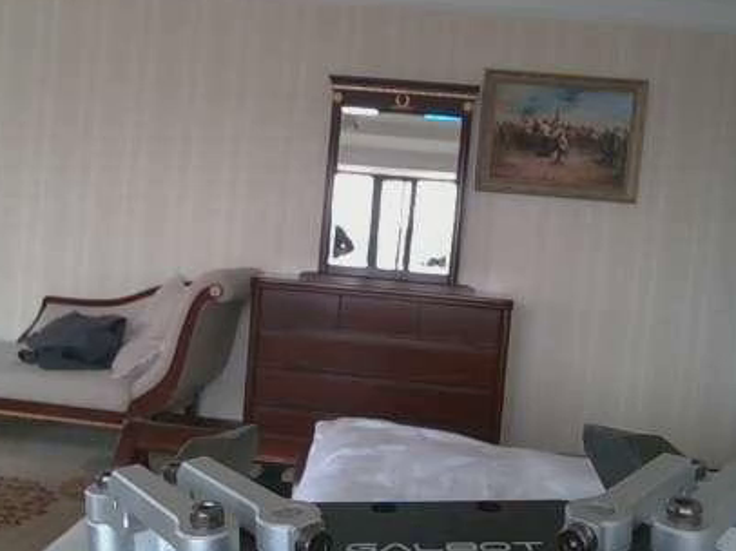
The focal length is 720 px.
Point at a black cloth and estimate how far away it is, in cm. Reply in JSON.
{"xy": [77, 339], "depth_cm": 311.7}
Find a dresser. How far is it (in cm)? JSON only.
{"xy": [403, 352], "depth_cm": 316.3}
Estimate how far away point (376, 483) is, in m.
1.347
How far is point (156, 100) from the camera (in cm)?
363.3
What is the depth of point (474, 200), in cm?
358.4
